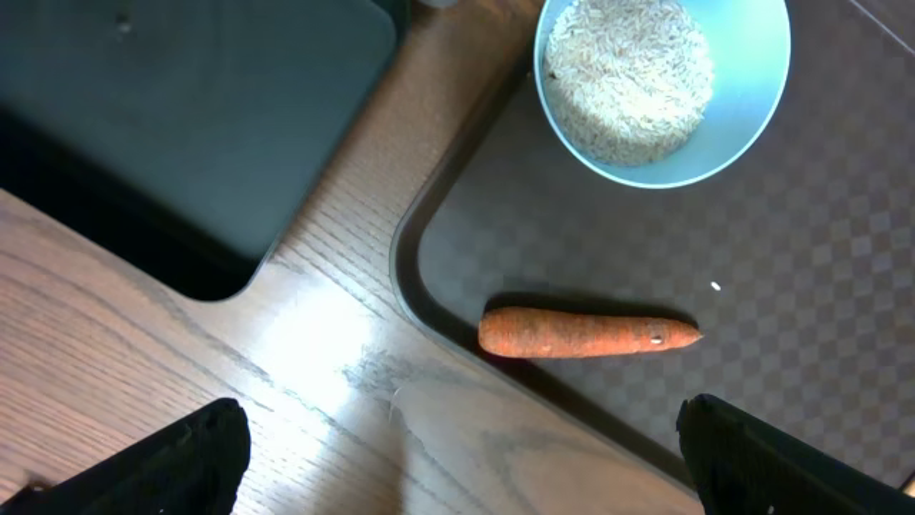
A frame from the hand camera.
**To push the light blue cup aside, should the gripper travel along the left or right part of the frame?
(A) right
(B) left**
A

**If this photo were placed immediately to the left of another photo, would the light blue cup be closer to the join than to this photo's outer edge?
(A) yes
(B) no**
A

